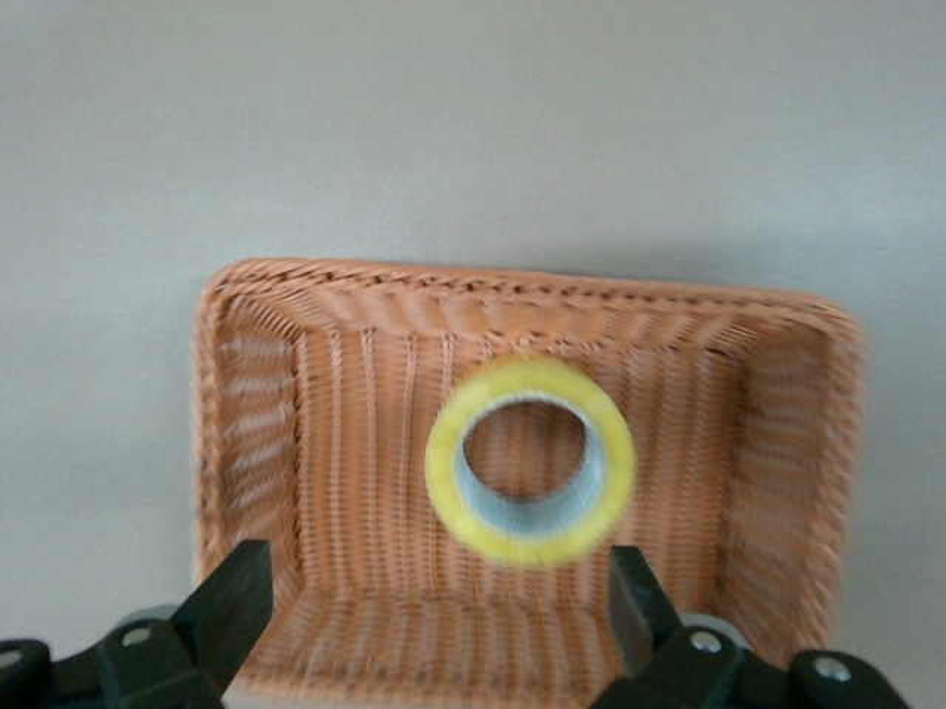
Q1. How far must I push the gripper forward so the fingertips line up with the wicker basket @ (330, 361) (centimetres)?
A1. about 18.7 centimetres

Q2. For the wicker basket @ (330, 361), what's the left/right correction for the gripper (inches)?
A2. 3.1 inches to the left

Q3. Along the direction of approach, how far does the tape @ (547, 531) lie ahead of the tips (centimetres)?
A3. about 14.8 centimetres

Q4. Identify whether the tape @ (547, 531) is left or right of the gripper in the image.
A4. right

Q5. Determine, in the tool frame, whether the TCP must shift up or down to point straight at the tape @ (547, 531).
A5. down

